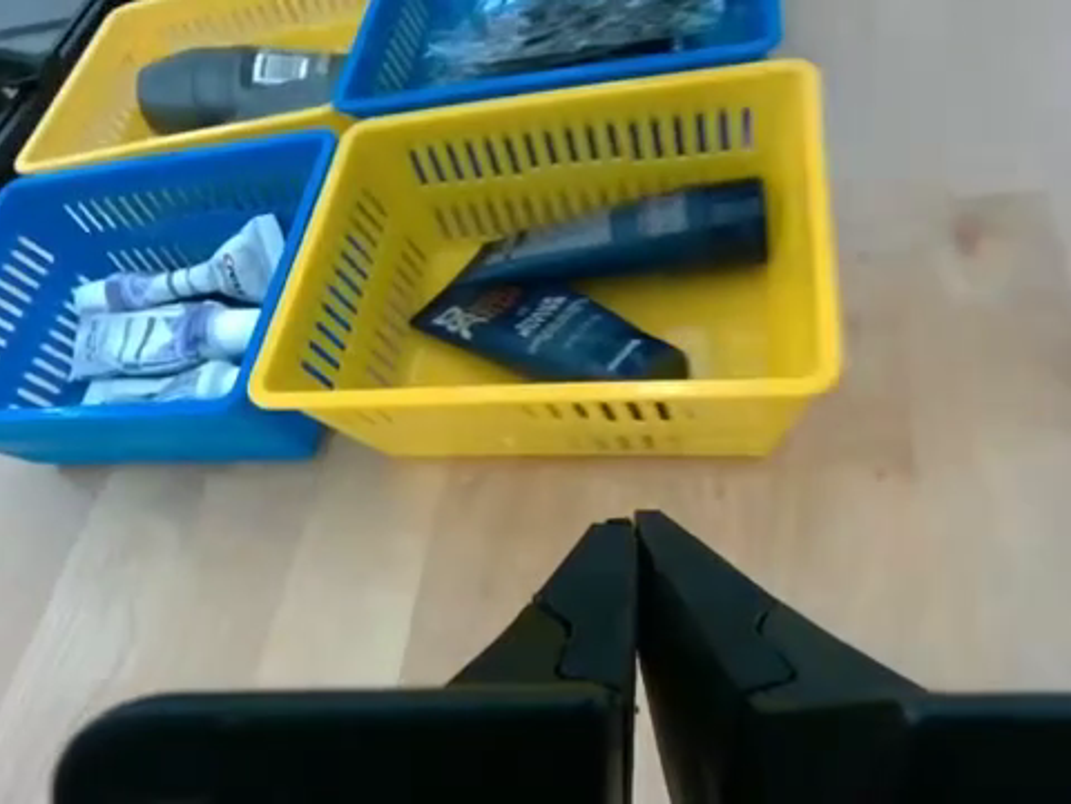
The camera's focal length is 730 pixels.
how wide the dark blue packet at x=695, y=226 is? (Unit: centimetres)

about 2.2 centimetres

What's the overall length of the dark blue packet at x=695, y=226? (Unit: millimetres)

about 97 millimetres

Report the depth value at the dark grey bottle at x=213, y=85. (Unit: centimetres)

about 31.4 centimetres

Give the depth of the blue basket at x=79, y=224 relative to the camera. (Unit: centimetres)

about 29.1 centimetres

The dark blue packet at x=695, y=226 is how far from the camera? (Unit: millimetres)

about 227 millimetres

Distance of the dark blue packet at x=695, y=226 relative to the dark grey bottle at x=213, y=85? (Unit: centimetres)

about 22.8 centimetres

